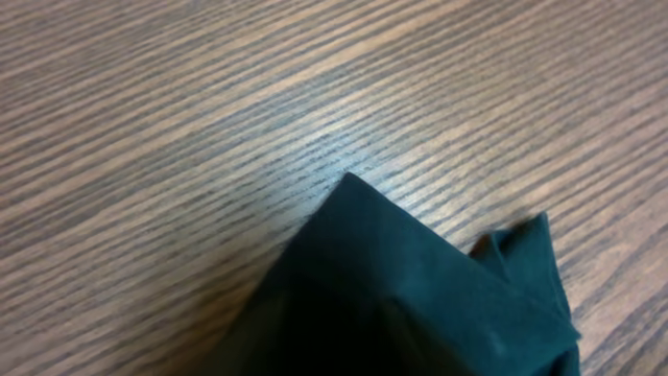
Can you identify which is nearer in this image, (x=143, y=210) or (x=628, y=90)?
(x=143, y=210)

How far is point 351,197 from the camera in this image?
0.358 feet

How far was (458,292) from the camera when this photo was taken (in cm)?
10.3

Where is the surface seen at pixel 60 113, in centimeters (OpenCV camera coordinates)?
(-9.0, -2.5, 10.9)

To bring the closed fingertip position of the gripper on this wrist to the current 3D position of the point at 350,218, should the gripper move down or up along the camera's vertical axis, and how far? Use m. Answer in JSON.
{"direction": "up", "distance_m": 0.024}

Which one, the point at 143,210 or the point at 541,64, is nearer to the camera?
the point at 143,210

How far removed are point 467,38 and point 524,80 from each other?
0.03m

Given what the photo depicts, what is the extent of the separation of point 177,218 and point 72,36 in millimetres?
75

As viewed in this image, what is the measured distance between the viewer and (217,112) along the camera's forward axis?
4.45 inches

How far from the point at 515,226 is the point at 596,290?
3.3cm

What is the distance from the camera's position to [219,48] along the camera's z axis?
0.12 meters

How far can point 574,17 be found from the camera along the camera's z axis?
131 millimetres

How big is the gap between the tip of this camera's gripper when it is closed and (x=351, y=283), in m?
0.01

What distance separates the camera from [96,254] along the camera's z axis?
101 millimetres

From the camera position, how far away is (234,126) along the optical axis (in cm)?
11.2

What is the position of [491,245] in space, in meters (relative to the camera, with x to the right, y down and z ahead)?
(0.049, 0.018, 0.107)

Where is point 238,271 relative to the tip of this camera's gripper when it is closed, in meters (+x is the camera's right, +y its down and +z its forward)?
(-0.028, -0.009, 0.008)

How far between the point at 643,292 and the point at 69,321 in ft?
0.58

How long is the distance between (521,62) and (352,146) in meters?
0.07

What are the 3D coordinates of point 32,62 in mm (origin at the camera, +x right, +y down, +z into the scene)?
(-101, -42, 112)

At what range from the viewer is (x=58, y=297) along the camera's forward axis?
0.10 metres

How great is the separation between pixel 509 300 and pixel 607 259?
4.0cm

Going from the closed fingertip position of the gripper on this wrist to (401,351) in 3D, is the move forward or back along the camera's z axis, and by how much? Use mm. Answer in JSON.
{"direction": "back", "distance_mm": 27}

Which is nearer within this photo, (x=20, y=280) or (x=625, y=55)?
(x=20, y=280)

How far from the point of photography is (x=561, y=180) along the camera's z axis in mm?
116
